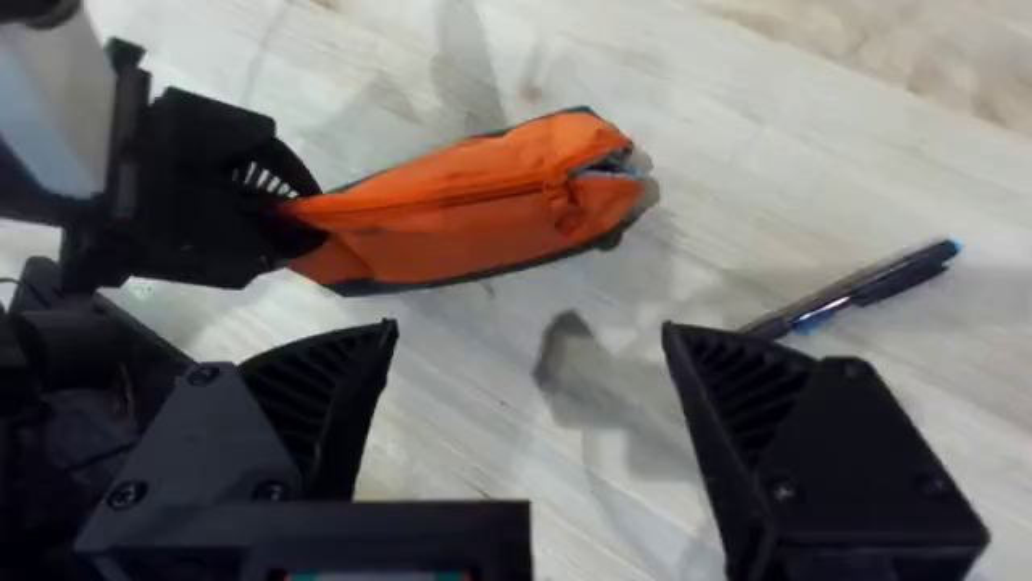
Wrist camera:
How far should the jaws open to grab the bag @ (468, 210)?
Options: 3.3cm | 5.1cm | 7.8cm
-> 7.8cm
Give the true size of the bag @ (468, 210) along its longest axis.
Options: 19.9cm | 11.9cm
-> 19.9cm
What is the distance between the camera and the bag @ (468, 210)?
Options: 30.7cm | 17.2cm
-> 30.7cm
